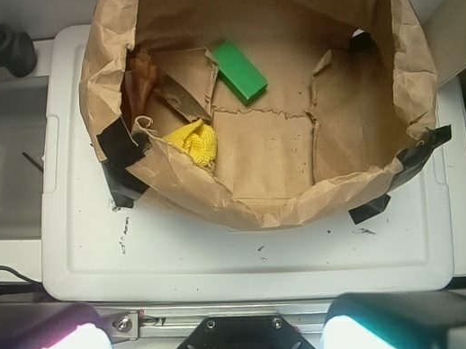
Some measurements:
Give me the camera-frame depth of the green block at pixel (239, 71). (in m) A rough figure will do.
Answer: about 0.30 m
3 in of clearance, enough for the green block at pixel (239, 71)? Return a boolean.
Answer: true
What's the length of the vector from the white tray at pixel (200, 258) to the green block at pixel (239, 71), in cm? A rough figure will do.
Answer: about 19 cm
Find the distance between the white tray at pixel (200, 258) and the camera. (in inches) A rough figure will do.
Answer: about 12 in
